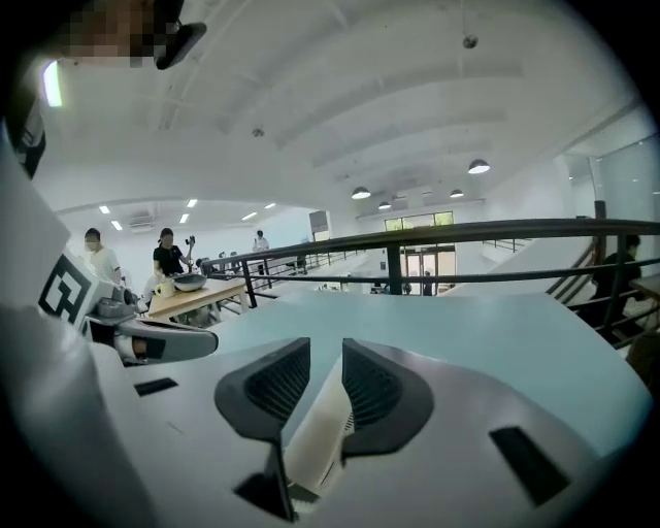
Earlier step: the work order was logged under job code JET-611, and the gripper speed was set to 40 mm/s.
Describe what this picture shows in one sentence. A gripper with two dark ribbed fingers is held over a pale surface beside a dark railing, with people and tables in a bright white hall beyond.
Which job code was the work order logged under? JET-611
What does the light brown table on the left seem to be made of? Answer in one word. Wood
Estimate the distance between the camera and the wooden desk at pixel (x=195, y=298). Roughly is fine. 92 cm
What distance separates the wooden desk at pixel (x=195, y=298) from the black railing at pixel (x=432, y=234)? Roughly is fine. 152 cm
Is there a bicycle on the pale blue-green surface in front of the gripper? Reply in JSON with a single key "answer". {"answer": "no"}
